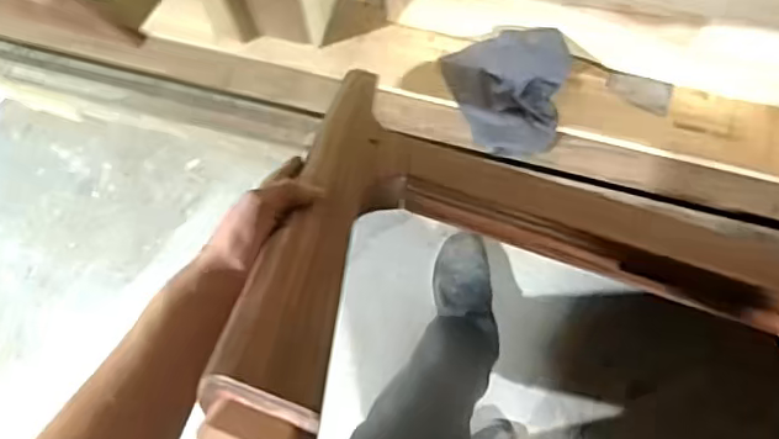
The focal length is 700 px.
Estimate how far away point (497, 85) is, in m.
0.882
